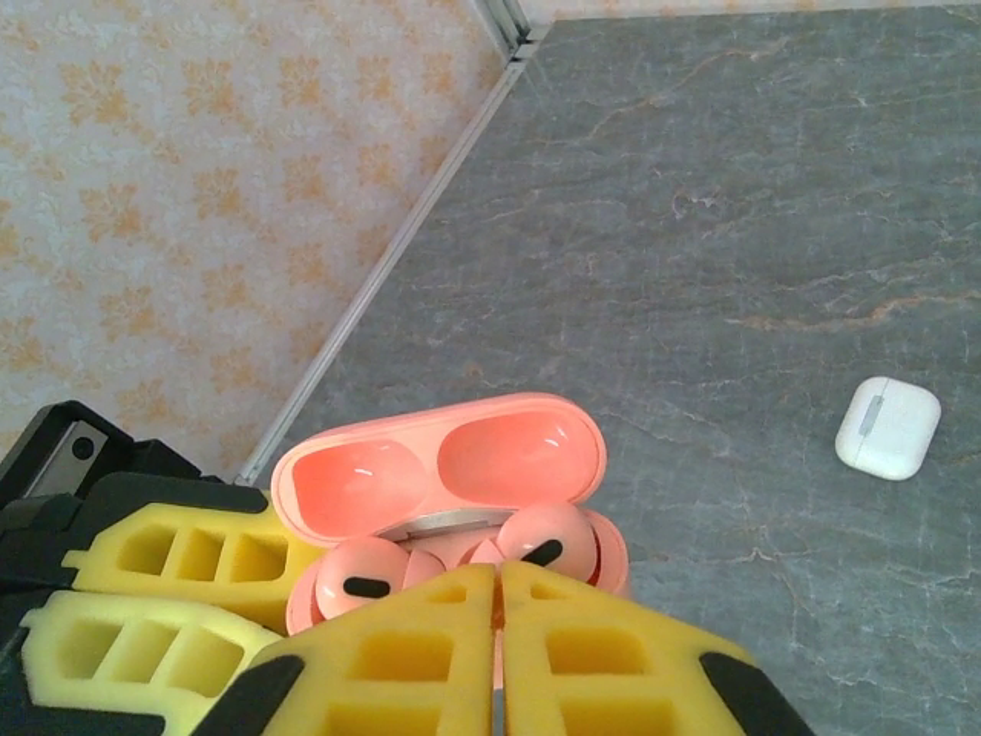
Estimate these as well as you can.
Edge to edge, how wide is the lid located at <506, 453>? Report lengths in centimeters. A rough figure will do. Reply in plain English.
The breadth of the lid located at <506, 453> is about 2 cm.
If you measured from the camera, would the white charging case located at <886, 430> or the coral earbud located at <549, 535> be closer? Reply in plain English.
When the white charging case located at <886, 430> and the coral earbud located at <549, 535> are compared by distance to the camera, the closer is the coral earbud.
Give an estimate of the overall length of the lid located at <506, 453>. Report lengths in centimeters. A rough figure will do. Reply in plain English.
The estimated length of the lid located at <506, 453> is 6 cm.
